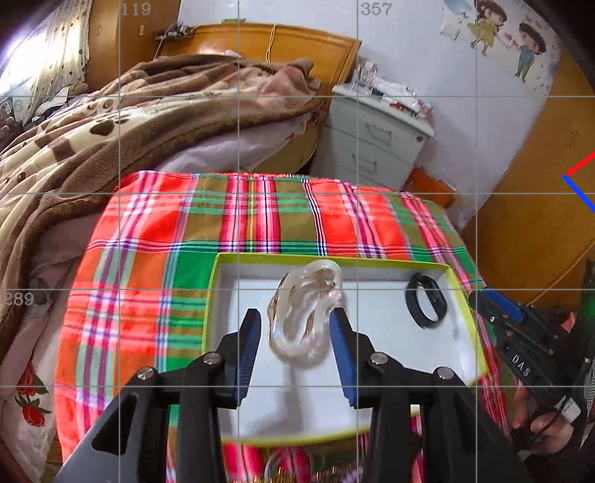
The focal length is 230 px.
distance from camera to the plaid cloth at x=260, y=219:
259 millimeters
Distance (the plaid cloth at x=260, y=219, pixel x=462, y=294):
262 millimeters
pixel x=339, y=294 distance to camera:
181 millimeters
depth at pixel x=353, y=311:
216 millimeters
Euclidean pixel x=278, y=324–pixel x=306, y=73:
899 millimeters
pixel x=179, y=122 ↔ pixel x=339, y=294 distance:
453 millimeters
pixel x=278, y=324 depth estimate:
160 millimeters
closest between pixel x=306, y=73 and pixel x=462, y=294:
pixel x=462, y=294
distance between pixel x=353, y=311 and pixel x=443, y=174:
1150 millimeters
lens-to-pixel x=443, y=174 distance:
964 millimeters
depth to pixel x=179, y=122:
373 millimeters
